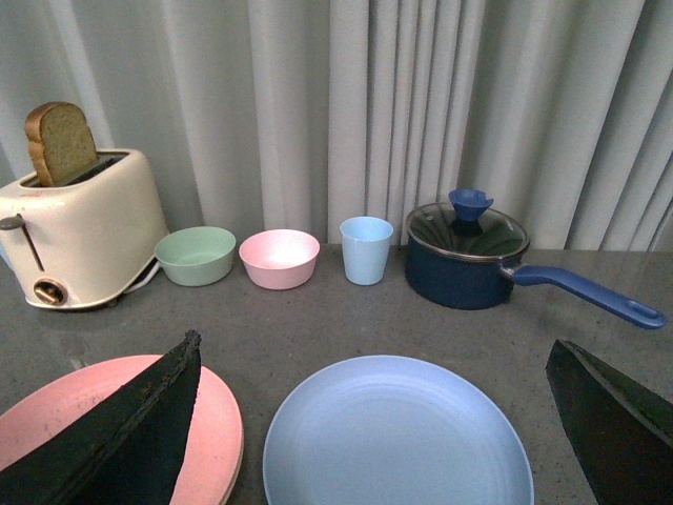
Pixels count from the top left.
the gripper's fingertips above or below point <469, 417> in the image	above
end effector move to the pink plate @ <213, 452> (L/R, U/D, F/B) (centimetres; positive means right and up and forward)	-11.6, -26.0, 15.3
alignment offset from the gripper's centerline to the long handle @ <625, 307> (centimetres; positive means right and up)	28.3, -18.4
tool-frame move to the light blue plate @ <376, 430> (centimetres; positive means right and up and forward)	2.9, -27.0, 18.5
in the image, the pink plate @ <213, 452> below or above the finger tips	below
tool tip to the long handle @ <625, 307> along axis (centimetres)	26.3
